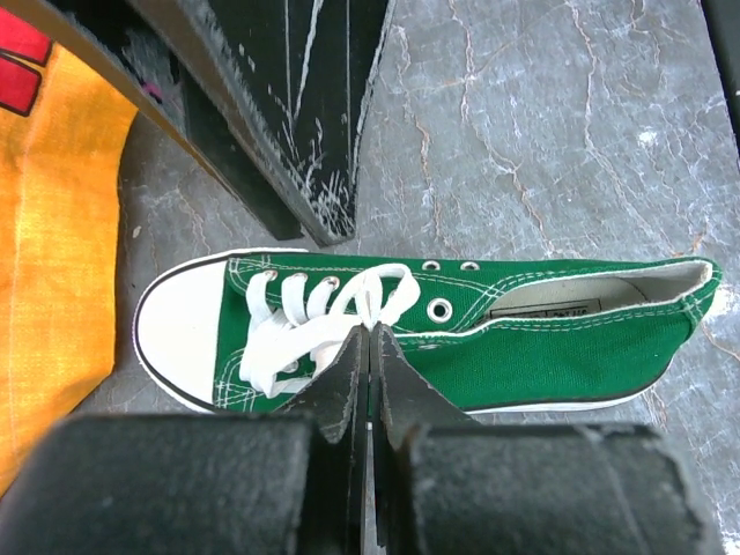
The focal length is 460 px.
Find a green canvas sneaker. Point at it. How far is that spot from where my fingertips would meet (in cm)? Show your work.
Where the fingertips would meet: at (371, 336), depth ≈ 14.9 cm
Green canvas sneaker: at (237, 326), depth ≈ 21.1 cm
Forward = object depth - fingertip depth = 21.1 - 14.9 = 6.2 cm
Right of the fingertips ≈ -6.3 cm
Down from the fingertips ≈ 0.4 cm
Distance = √(forward² + right² + down²) = √(6.2² + (-6.3)² + 0.4²) = 8.8 cm
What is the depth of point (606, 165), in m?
0.25
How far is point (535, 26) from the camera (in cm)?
28.3
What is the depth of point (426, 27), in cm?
29.7
